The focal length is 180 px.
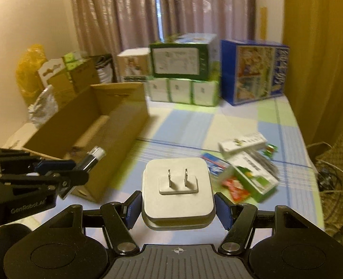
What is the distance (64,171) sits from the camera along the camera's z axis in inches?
6.38

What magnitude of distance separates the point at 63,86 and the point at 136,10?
0.951 m

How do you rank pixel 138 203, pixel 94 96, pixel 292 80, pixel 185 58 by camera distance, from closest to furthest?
pixel 138 203, pixel 185 58, pixel 94 96, pixel 292 80

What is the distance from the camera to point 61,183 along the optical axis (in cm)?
15.1

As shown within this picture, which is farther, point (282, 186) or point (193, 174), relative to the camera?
point (282, 186)

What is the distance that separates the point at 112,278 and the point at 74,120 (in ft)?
1.885

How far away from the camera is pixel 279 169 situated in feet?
1.243

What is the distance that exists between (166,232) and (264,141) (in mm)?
327

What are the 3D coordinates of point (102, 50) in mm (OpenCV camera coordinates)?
(-768, -1000, 1718)

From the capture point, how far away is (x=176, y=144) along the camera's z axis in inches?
19.17

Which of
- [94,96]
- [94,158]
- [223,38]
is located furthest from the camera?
[223,38]

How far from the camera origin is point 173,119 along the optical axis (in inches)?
22.67

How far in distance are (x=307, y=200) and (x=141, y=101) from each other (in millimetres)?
511

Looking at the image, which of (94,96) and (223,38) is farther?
(223,38)

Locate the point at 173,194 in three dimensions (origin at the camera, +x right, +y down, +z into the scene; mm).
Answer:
(1, 40, 125)

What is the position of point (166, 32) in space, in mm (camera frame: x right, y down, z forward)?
(-49, -955, 1391)

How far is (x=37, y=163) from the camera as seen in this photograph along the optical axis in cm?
16.2

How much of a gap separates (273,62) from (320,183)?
60.7 cm

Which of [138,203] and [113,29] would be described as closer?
[138,203]

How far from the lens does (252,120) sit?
53.8cm

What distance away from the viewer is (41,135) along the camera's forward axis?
0.394 m

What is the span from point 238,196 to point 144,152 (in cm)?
26.3

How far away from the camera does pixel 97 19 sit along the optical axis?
1.479 metres
